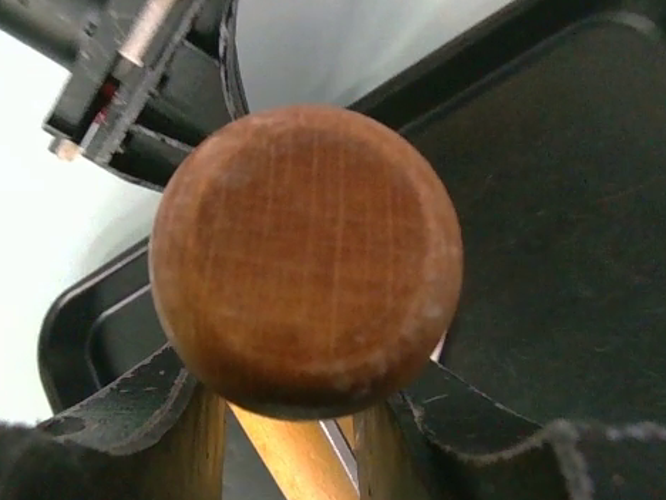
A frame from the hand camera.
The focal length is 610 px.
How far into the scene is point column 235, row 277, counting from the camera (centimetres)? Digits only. 7.2
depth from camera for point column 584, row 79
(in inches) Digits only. 10.1
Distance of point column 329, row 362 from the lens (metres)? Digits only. 0.072
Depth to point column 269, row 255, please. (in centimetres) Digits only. 7.3
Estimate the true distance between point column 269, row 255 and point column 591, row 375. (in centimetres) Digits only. 21.7
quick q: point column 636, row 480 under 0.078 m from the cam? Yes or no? Yes.
